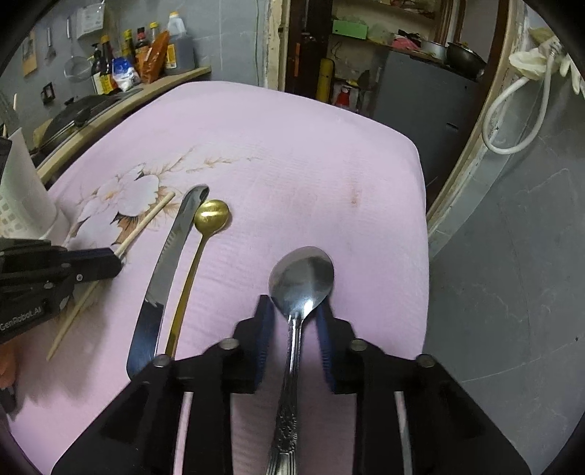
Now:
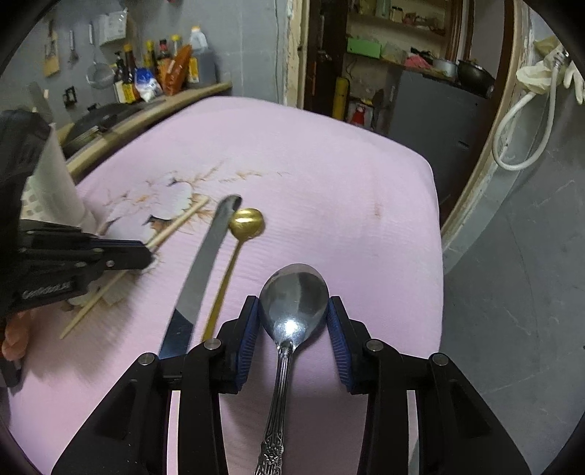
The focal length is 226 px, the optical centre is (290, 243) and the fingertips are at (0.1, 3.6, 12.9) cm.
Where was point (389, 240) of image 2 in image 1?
[370, 230]
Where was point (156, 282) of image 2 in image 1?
[125, 286]
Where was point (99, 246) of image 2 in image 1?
[67, 260]
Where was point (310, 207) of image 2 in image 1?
[281, 195]
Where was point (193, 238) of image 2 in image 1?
[159, 235]
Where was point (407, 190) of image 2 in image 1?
[392, 175]
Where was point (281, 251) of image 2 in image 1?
[248, 247]
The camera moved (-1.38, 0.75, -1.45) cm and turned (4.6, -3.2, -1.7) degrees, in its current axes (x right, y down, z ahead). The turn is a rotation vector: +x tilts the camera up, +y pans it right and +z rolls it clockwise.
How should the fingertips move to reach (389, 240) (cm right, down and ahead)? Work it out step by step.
Same point in image 1: (370, 230)
Lens distortion: too large to triangulate
Depth by eye ≈ 17.3 cm
Right of the camera ≈ 8.2 cm
Down from the camera ≈ -0.2 cm
Offset = (right, down, depth) - fingertips = (8.2, -0.2, 17.3) - (0.1, 3.6, 12.9) = (8.1, -3.8, 4.4) cm
Would closing now pinch that exact spot? no
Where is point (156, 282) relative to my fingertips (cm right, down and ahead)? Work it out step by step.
Same point in image 1: (125, 286)
Lens distortion: too large to triangulate
Depth by eye ≈ 14.6 cm
Right of the camera ≈ -10.1 cm
Down from the camera ≈ 2.9 cm
Offset = (right, down, depth) - fingertips = (-10.1, 2.9, 14.6) - (0.1, 3.6, 12.9) = (-10.2, -0.7, 1.7) cm
Would closing now pinch that exact spot? no
